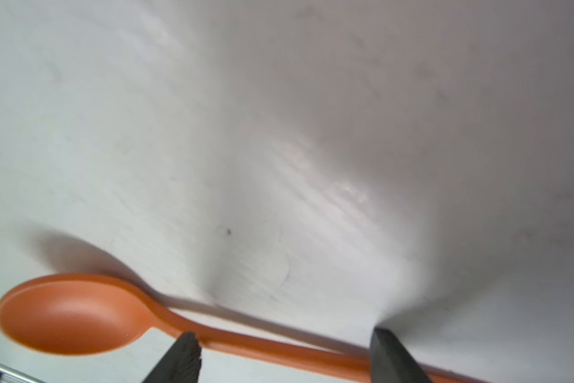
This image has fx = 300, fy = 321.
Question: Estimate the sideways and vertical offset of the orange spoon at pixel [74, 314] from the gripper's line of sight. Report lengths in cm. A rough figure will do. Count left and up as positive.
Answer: [+7, +0]

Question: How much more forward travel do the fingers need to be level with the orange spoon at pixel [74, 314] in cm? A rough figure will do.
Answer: 1

